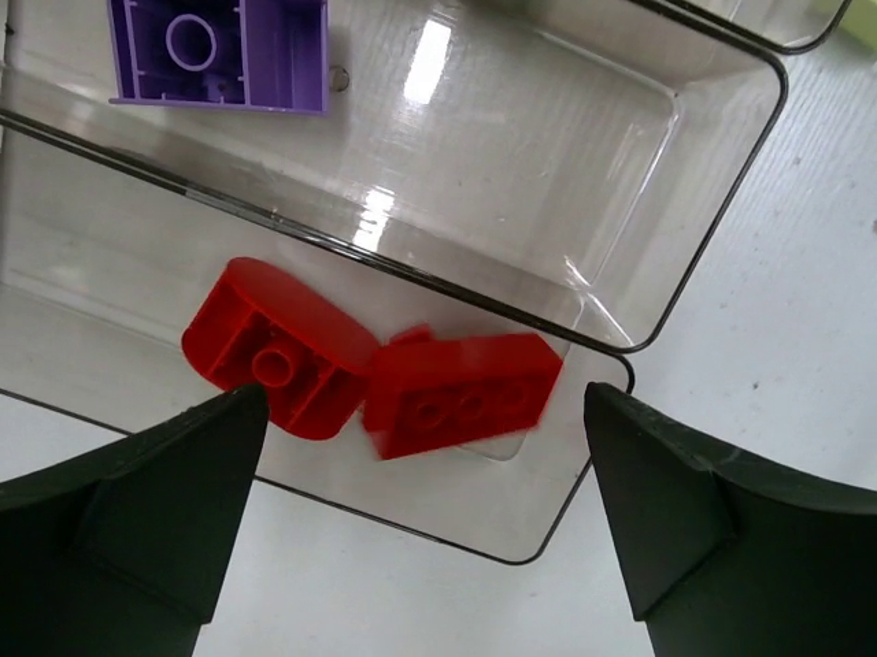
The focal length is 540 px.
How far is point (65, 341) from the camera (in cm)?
21.4
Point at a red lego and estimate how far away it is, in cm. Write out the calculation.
Location: (263, 327)
Edge pixels: (207, 300), (361, 400)
Span in pixels = sqrt((361 - 207)^2 + (400 - 300)^2) = 184 px
Real span: about 5.9 cm
Depth = focal length * real span / span in pixels = 540 * 5.9 / 184 = 17.3 cm
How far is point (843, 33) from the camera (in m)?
0.171
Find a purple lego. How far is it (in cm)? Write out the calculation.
Location: (187, 54)
Edge pixels: (115, 57), (326, 57)
Span in pixels = 326 - 115 = 211 px
Real span: about 6.0 cm
Depth = focal length * real span / span in pixels = 540 * 6.0 / 211 = 15.4 cm
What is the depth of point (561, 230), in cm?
19.4
